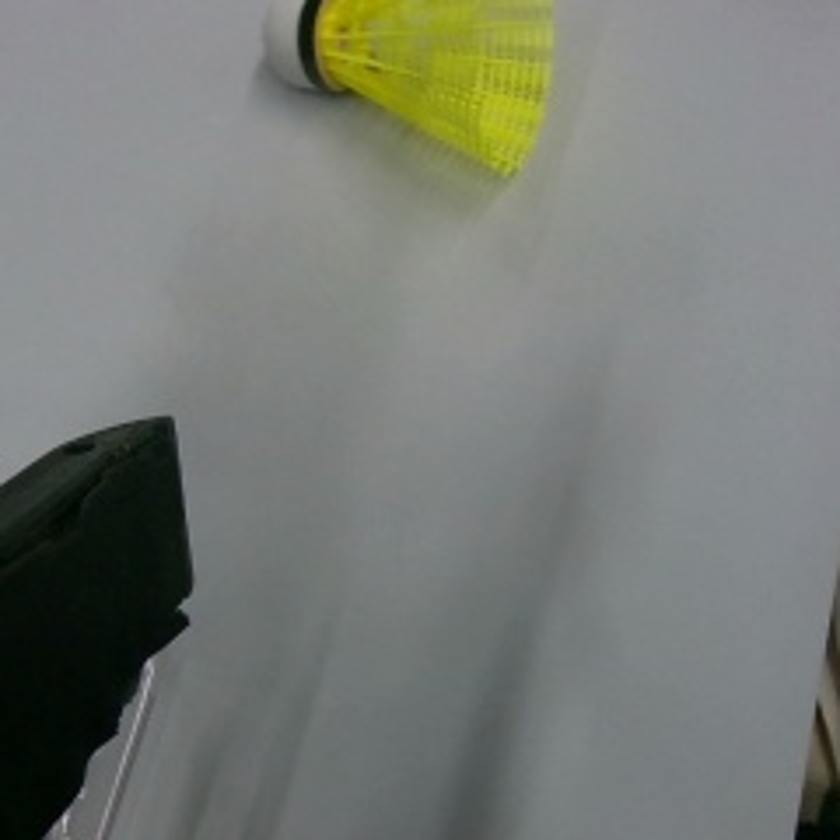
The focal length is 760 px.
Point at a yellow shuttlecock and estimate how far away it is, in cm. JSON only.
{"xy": [446, 61], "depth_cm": 20.3}
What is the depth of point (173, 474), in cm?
8.6
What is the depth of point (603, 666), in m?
0.20
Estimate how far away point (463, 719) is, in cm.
19.3
